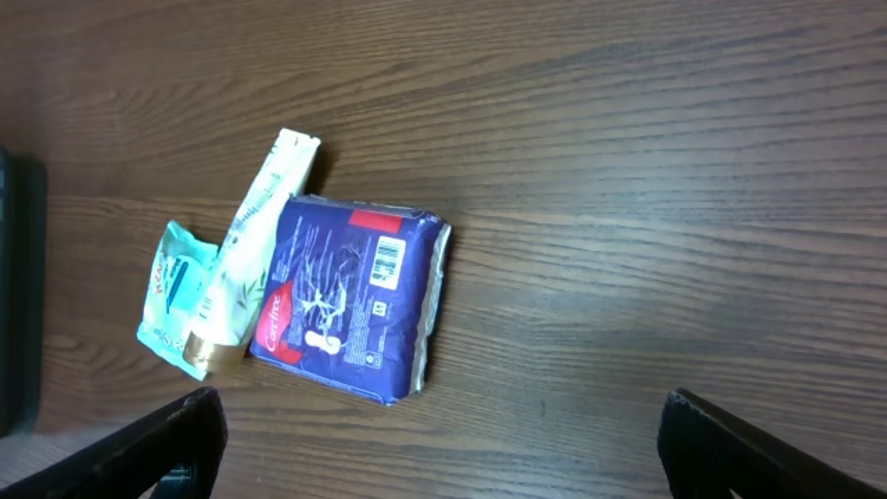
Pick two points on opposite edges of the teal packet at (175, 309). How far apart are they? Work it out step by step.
True span ~ 12.7 cm
Opposite edges: (170, 362), (184, 227)
Span in pixels = sqrt((184 - 170)**2 + (362 - 227)**2) = 136 px
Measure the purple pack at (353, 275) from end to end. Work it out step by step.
True span ~ 12.6 cm
Opposite edges: (332, 385), (367, 204)
Span in pixels = sqrt((367 - 332)**2 + (385 - 204)**2) = 184 px
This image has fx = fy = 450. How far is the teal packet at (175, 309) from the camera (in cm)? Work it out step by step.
Depth = focal length * true span / span in pixels = 450 * 12.7 / 136 = 42.0 cm
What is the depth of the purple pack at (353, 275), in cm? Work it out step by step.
Depth = focal length * true span / span in pixels = 450 * 12.6 / 184 = 30.8 cm
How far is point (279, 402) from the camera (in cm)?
39.0
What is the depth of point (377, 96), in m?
0.375
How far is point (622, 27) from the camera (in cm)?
30.6
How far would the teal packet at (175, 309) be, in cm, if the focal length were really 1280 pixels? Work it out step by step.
Depth = focal length * true span / span in pixels = 1280 * 12.7 / 136 = 119.5 cm
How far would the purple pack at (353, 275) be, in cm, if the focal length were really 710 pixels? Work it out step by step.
Depth = focal length * true span / span in pixels = 710 * 12.6 / 184 = 48.6 cm
